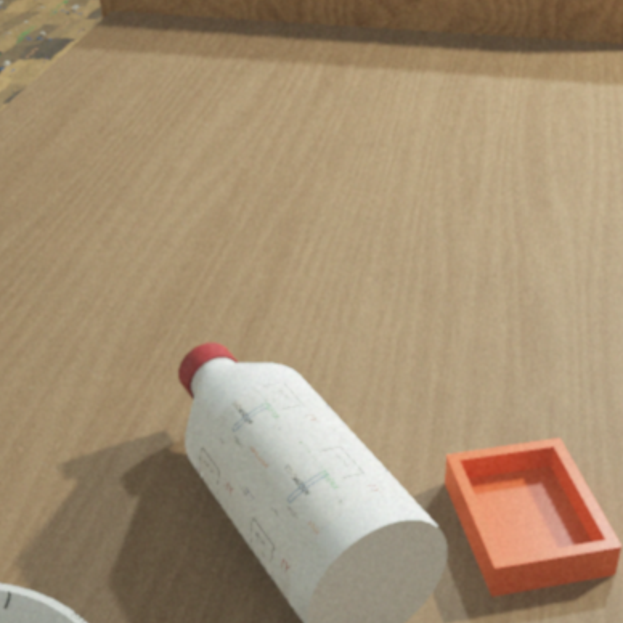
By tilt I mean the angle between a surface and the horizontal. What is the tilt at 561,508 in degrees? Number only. 1
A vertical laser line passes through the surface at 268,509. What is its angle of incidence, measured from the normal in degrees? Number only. 55
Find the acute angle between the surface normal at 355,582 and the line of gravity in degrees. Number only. 90
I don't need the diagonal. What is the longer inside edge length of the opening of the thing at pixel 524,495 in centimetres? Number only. 6.6
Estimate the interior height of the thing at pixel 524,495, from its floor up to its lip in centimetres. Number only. 1.3
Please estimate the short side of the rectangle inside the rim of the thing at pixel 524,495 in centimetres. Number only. 4.9
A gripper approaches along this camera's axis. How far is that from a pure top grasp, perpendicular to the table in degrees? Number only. 57
